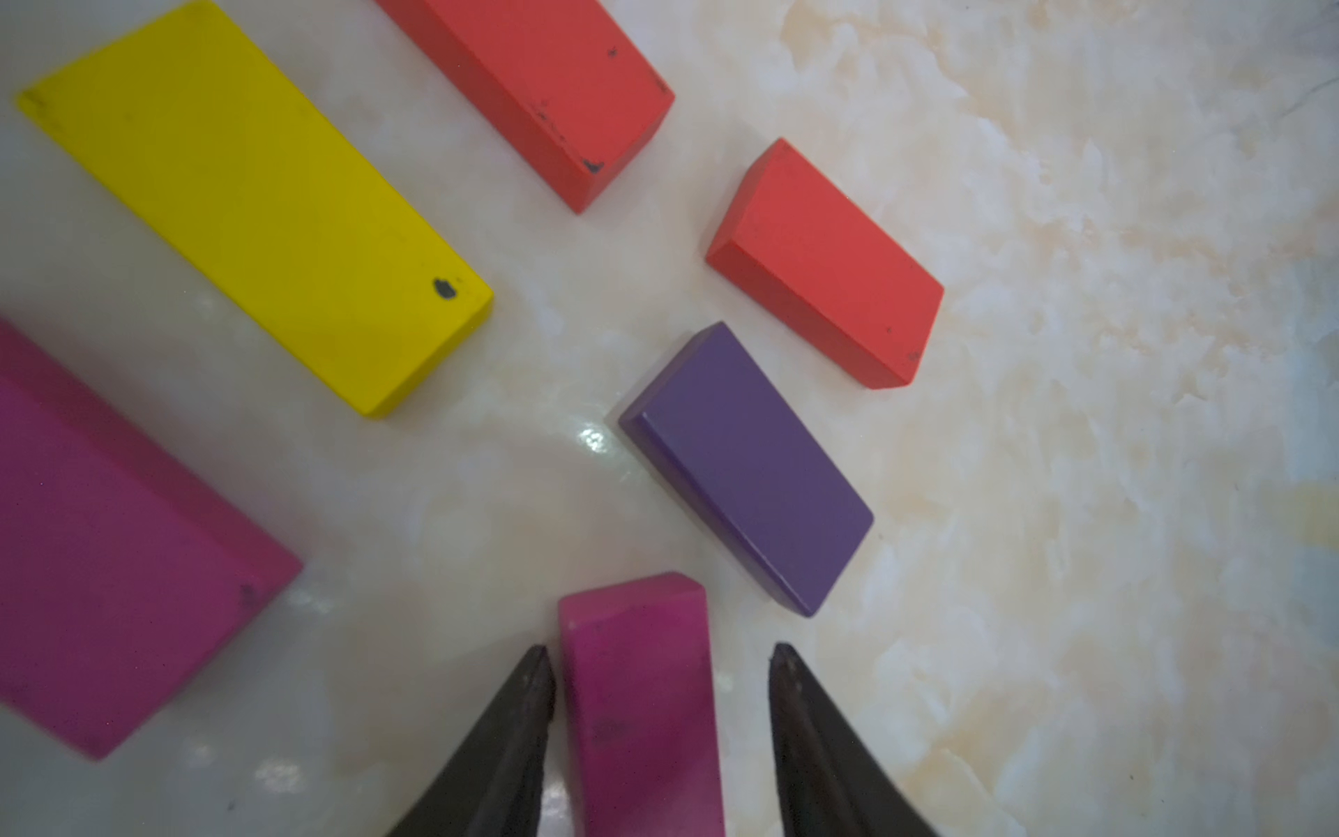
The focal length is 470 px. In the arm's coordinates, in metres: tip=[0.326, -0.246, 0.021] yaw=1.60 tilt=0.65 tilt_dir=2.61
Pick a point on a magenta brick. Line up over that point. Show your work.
Magenta brick: at (643, 695)
Going straight down, the gripper lands at: (663, 673)
Error right in the image ≈ -0.007 m
Error up in the image ≈ 0.001 m
Image right, in the arm's axes = (cos(yaw), sin(yaw)) = (cos(1.60), sin(1.60)) = (-0.029, 1.000)
Image up, in the arm's axes = (-sin(yaw), cos(yaw)) = (-1.000, -0.029)
Move = error right * image right + error up * image up = -0.007 * (-0.029, 1.000) + 0.001 * (-1.000, -0.029) = (-0.001, -0.007) m
New position = tip + move = (0.326, -0.246) + (-0.001, -0.007) = (0.325, -0.253) m
Length of the move = sqrt((-0.001)^2 + (-0.007)^2) = 0.007 m
Lined up before moving (within 0.02 m)? 0.007 < 0.02, so yes
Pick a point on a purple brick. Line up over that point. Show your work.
Purple brick: at (751, 472)
Going straight down, the gripper lands at: (663, 673)
Error right in the image ≈ 0.019 m
Error up in the image ≈ 0.037 m
Image right, in the arm's axes = (cos(yaw), sin(yaw)) = (cos(1.60), sin(1.60)) = (-0.029, 1.000)
Image up, in the arm's axes = (-sin(yaw), cos(yaw)) = (-1.000, -0.029)
Move = error right * image right + error up * image up = 0.019 * (-0.029, 1.000) + 0.037 * (-1.000, -0.029) = (-0.038, 0.018) m
New position = tip + move = (0.326, -0.246) + (-0.038, 0.018) = (0.288, -0.228) m
Length of the move = sqrt((-0.038)^2 + 0.018^2) = 0.042 m
Lined up before moving (within 0.02 m)? 0.042 >= 0.02, so no
